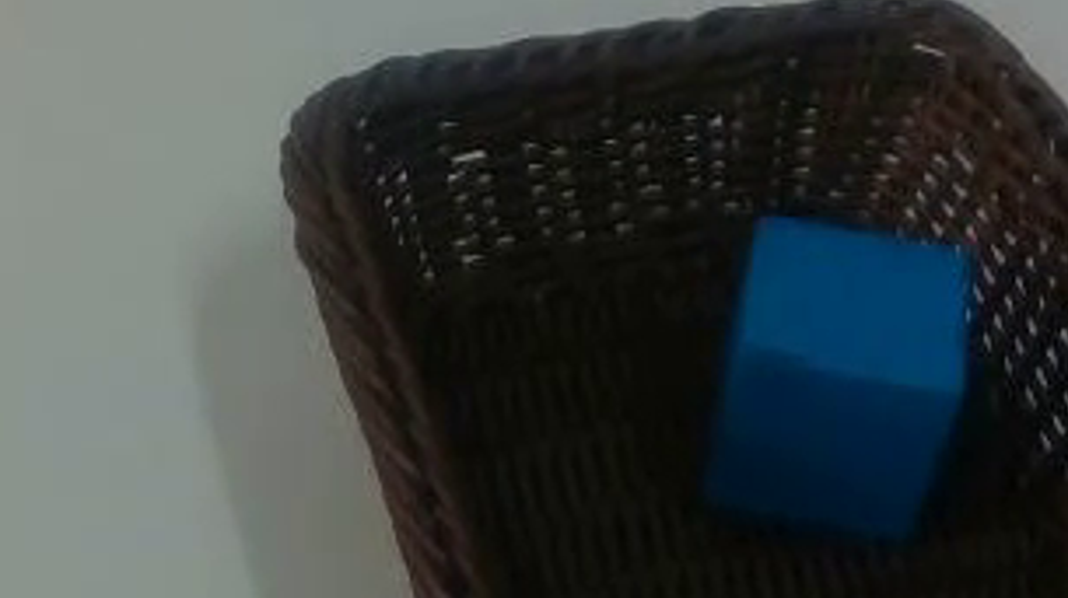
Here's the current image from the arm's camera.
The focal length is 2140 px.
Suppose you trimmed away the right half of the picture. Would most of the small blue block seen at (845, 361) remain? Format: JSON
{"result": "no"}
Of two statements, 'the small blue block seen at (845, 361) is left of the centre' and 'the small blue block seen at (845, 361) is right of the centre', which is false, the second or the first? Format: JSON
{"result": "the first"}
